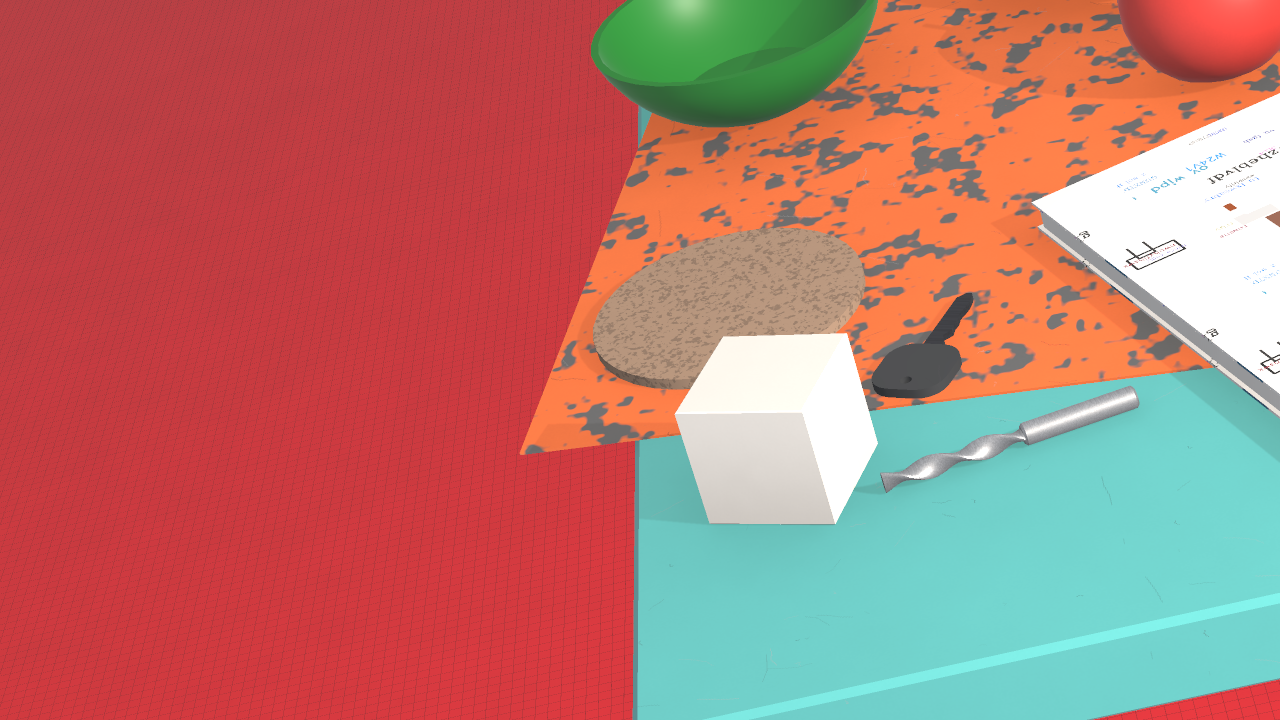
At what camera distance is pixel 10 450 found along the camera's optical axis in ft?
8.270

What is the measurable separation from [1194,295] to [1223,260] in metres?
0.021

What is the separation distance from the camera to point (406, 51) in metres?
3.022

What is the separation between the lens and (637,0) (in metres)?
1.179

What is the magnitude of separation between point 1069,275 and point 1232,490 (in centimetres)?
14.4

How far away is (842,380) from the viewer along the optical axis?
0.899 meters

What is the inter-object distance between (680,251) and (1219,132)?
7.61 inches

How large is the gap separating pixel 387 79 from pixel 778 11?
1822 mm

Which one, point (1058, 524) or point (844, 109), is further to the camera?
point (844, 109)

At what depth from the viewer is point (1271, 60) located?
1065 mm

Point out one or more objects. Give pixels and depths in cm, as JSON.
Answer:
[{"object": "bowl", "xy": [728, 49], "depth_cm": 118.5}, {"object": "block", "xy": [777, 429], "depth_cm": 87.9}]

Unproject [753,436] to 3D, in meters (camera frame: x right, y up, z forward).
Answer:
(0.034, -0.023, 0.884)

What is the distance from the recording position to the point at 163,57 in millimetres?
3192

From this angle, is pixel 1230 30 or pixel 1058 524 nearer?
pixel 1058 524

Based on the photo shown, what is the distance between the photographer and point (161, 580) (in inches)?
89.44

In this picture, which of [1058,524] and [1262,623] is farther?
[1058,524]

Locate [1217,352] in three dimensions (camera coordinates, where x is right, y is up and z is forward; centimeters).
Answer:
(17.6, 0.2, 90.3)

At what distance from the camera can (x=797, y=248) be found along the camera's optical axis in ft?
3.395
